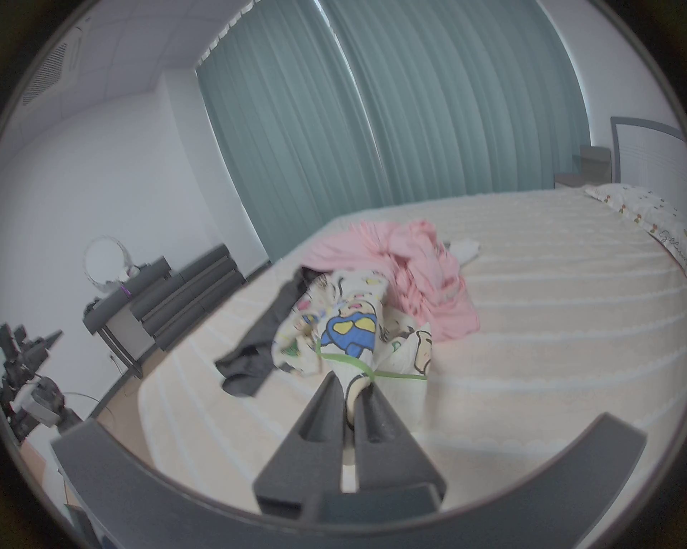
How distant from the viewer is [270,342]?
12.91 inches

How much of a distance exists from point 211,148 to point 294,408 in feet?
8.424

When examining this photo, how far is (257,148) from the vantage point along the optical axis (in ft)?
5.025

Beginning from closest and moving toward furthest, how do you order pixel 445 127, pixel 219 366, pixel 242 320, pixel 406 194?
pixel 219 366, pixel 242 320, pixel 445 127, pixel 406 194

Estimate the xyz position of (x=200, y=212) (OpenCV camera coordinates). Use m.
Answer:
(-1.638, -0.713, 1.746)

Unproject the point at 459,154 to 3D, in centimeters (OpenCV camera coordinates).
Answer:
(76.4, -79.1, 96.3)

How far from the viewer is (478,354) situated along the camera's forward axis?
21.1 cm

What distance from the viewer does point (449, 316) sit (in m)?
0.250

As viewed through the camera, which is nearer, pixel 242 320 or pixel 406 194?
pixel 242 320

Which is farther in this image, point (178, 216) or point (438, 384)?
point (178, 216)

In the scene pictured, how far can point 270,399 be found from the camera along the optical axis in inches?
10.05

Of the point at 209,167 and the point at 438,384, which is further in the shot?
the point at 209,167

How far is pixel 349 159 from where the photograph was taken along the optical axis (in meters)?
1.295

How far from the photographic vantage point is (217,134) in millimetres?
1576

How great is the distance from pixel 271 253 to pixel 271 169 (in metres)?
1.051

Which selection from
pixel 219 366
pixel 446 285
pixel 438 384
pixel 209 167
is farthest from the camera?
pixel 209 167

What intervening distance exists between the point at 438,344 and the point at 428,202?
936 millimetres

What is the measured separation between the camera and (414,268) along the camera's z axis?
0.281m

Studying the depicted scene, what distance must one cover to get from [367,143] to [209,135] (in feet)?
6.199

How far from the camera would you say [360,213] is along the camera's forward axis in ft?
4.041

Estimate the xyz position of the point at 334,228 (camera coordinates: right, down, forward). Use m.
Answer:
(-0.051, -0.264, 1.061)

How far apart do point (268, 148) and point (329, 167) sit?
68.5 cm

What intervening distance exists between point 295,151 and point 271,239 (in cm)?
108.1
